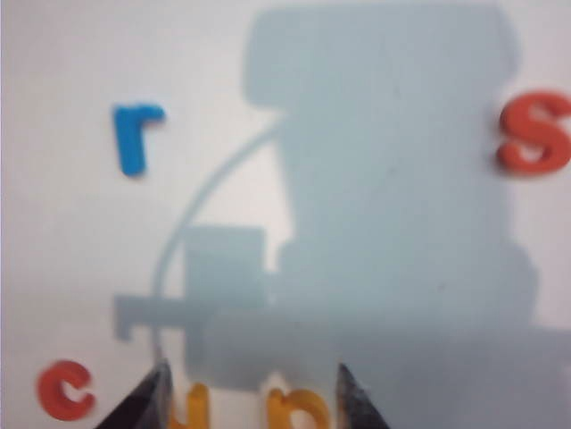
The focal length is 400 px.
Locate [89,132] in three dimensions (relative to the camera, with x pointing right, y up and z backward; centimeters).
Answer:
(-7.2, 2.9, -14.6)

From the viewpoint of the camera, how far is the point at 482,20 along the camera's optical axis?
0.392 feet

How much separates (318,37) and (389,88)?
27 mm

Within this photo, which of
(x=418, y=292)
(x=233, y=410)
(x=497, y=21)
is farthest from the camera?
(x=233, y=410)

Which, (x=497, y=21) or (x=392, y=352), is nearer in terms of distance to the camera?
(x=497, y=21)

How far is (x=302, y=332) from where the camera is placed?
0.149 m

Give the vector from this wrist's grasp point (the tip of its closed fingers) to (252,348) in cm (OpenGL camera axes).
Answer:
(-0.6, -1.4, -5.8)

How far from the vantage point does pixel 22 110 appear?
0.149 meters

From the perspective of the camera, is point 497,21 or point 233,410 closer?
point 497,21

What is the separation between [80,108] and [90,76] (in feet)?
0.039

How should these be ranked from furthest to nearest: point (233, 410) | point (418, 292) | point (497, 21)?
point (233, 410)
point (418, 292)
point (497, 21)

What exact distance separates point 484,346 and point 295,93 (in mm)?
107

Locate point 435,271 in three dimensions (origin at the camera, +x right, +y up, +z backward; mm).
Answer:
(49, -20, -137)

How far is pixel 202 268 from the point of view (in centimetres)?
15.0

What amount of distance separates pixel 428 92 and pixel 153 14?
9.2 centimetres

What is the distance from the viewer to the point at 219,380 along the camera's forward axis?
158mm

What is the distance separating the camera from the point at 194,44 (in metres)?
0.134

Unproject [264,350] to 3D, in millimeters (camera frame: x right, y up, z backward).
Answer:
(-10, -52, -153)

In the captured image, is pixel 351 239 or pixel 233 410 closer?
pixel 351 239

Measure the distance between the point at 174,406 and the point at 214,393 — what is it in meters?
0.018

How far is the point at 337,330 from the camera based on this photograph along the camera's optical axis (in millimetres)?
147

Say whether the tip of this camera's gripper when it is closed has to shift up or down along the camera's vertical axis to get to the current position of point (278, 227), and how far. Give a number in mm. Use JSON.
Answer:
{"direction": "up", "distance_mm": 32}

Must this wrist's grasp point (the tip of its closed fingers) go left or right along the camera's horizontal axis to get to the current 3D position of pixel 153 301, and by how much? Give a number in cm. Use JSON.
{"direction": "left", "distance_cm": 4.4}

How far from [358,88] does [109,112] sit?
87mm

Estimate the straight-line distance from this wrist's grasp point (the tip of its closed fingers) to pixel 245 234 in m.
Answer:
0.058

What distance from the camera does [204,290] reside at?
15.2 cm

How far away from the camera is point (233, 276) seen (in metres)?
0.149
